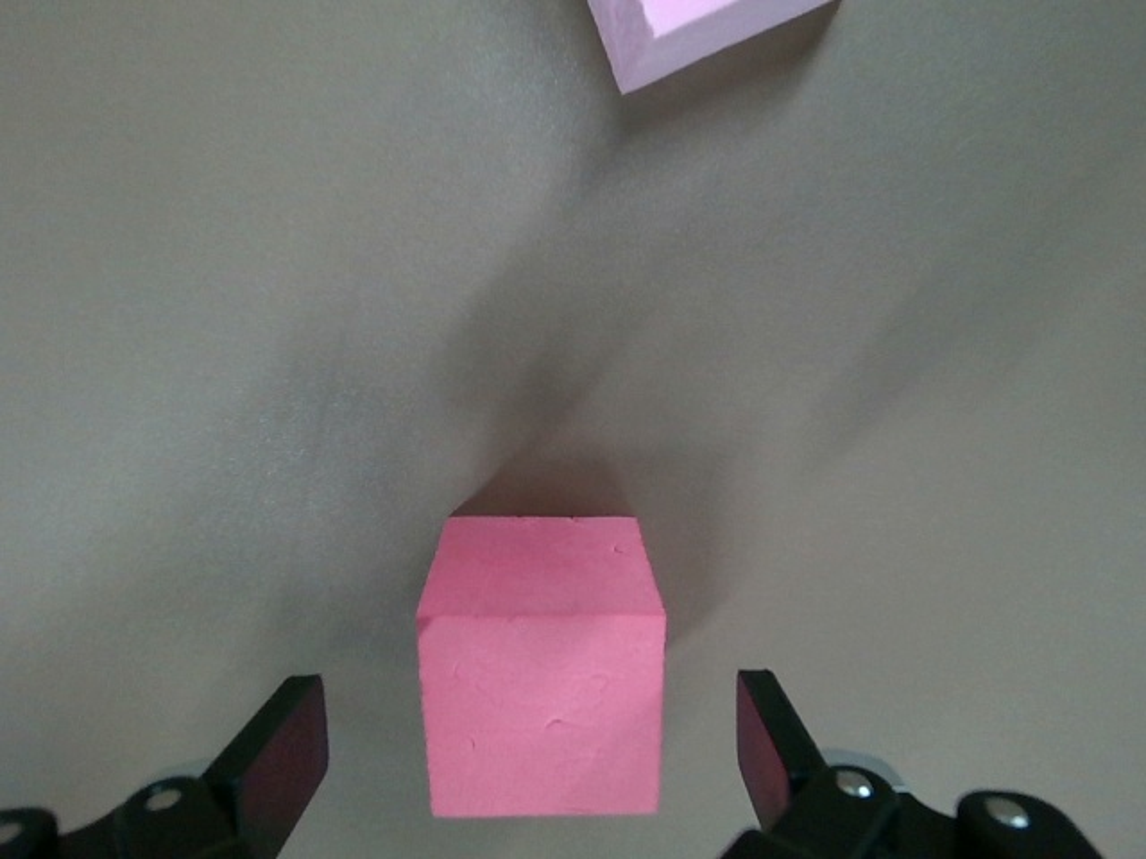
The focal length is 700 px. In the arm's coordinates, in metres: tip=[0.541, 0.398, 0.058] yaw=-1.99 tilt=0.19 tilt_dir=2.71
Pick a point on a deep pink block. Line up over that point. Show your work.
Deep pink block: at (543, 664)
Where the gripper would land: (531, 684)
Error right in the picture ~ 0.003 m
Error up in the picture ~ 0.010 m
Picture right, in the arm's axes = (cos(yaw), sin(yaw)) = (cos(-1.99), sin(-1.99)) = (-0.407, -0.913)
Picture up, in the arm's axes = (-sin(yaw), cos(yaw)) = (0.913, -0.407)
Move = error right * picture right + error up * picture up = 0.003 * (-0.407, -0.913) + 0.010 * (0.913, -0.407) = (0.008, -0.007) m
New position = tip + move = (0.541, 0.398) + (0.008, -0.007) = (0.549, 0.391) m
Length of the move = sqrt(0.008**2 + (-0.007)**2) = 0.011 m
Lined up before the move (within 0.02 m)? 0.011 < 0.02, so yes
